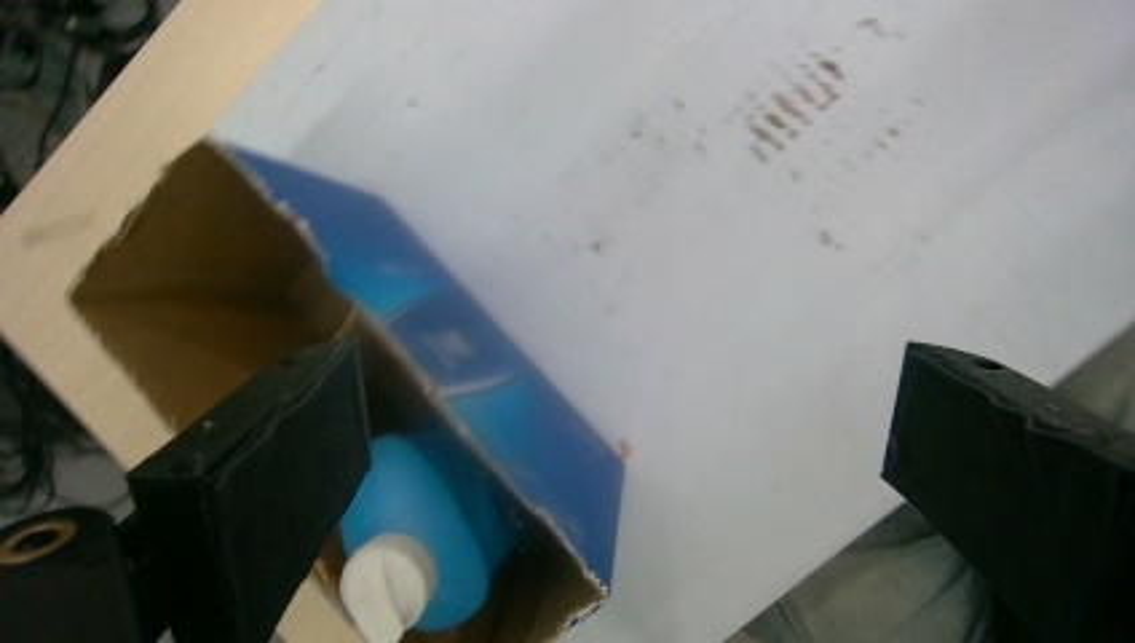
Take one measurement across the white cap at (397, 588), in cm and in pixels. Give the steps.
Physical size ≈ 3.3 cm
Edge pixels: (341, 588), (432, 588)
Size in the image = 432 − 341 = 91 px
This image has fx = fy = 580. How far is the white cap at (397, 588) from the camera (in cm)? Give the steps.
Distance = focal length × physical size / size in the image = 580 × 3.3 / 91 = 21.0 cm
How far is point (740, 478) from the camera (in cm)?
38.5
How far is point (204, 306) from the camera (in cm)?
31.7
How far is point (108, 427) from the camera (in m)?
0.444
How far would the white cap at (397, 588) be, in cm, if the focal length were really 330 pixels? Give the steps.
Distance = focal length × physical size / size in the image = 330 × 3.3 / 91 = 12.0 cm
